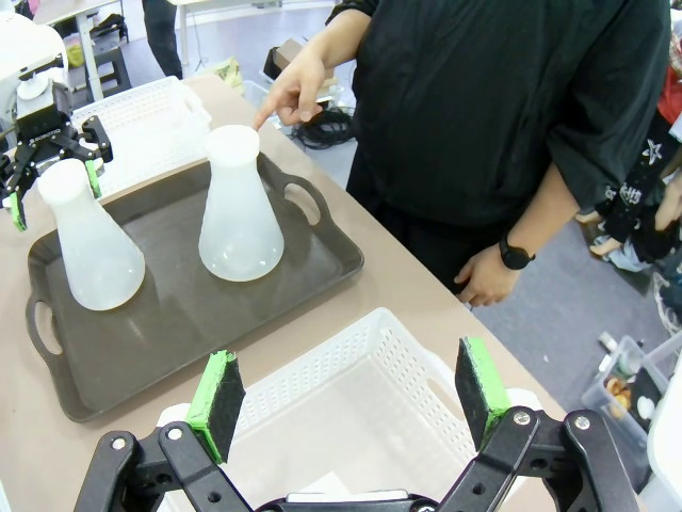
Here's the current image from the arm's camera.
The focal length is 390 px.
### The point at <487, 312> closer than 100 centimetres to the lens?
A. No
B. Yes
A

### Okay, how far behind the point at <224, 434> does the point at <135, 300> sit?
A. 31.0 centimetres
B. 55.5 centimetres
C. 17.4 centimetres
A

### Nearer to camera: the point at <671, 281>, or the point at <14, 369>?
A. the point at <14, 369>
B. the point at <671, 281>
A

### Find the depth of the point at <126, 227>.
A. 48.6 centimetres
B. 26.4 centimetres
A

